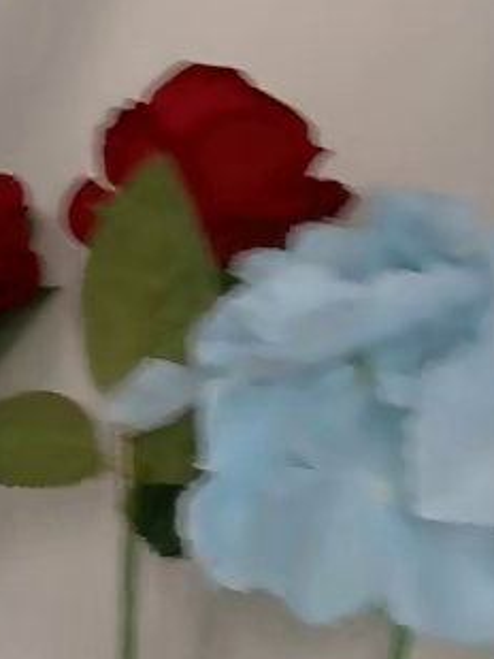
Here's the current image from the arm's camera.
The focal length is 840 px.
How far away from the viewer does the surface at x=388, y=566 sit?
0.19 m
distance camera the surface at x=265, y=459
0.21 m
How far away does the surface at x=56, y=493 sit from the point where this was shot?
0.34 m
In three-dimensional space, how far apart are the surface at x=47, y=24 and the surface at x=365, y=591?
0.35 m
